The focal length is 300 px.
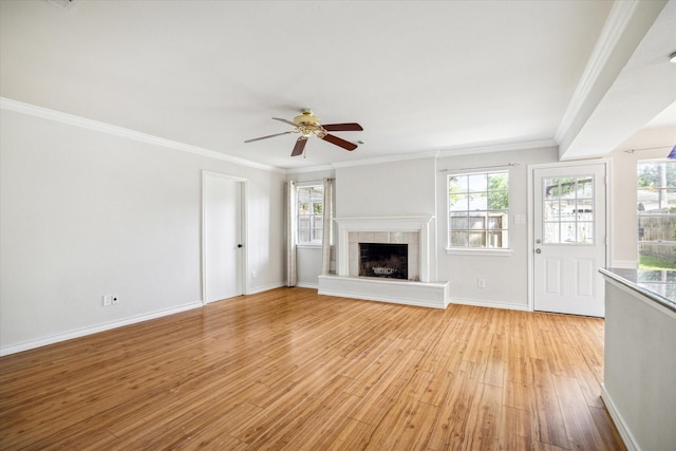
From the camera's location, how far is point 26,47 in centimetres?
210

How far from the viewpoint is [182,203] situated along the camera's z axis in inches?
180

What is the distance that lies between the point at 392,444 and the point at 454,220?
155 inches

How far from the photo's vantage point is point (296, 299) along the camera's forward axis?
5.32m

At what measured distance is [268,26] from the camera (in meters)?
1.90

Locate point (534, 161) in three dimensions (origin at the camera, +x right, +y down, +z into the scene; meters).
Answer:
(2.90, -0.95, 4.48)

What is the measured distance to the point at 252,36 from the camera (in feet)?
6.55

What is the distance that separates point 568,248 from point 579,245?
13cm

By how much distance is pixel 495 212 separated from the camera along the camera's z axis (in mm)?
4754

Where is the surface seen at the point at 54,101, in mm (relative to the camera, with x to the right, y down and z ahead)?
(-2810, -1225, 3018)

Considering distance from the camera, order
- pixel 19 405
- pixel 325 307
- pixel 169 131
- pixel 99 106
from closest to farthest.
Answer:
1. pixel 19 405
2. pixel 99 106
3. pixel 169 131
4. pixel 325 307

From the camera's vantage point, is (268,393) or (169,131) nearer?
(268,393)

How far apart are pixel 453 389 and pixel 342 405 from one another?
870mm

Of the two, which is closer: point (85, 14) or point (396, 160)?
point (85, 14)

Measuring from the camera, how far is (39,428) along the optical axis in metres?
1.89

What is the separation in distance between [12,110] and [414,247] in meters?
5.26

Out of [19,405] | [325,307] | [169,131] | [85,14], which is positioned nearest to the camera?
[85,14]

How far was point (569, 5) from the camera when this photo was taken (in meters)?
1.70

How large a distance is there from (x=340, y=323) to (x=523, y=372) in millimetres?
2056

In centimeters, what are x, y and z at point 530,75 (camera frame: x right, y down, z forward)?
(159, -124, 252)

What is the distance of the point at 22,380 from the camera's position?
2.47 metres

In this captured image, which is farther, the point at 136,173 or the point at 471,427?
the point at 136,173

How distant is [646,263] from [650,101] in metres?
2.70
